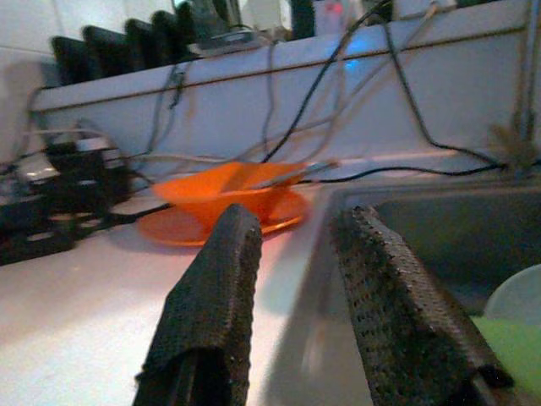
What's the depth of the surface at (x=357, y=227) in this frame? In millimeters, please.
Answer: 90
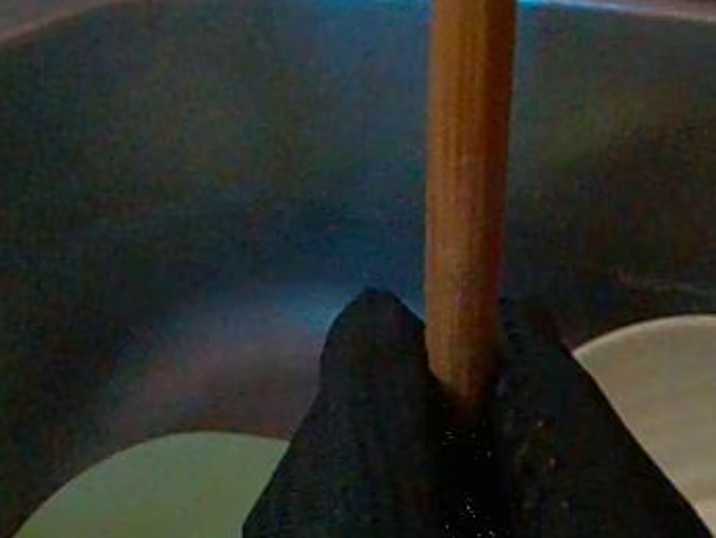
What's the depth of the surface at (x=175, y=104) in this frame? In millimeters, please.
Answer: 334
